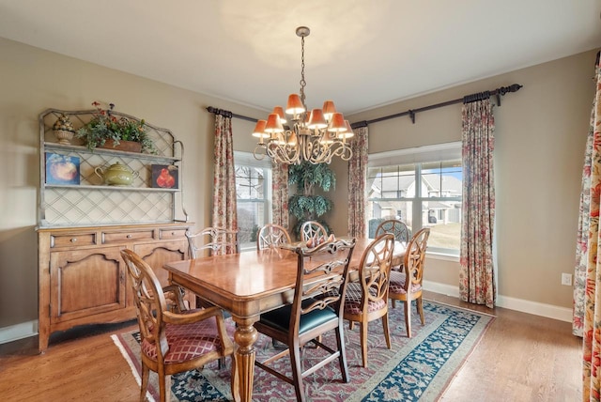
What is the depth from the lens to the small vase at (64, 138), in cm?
271.9
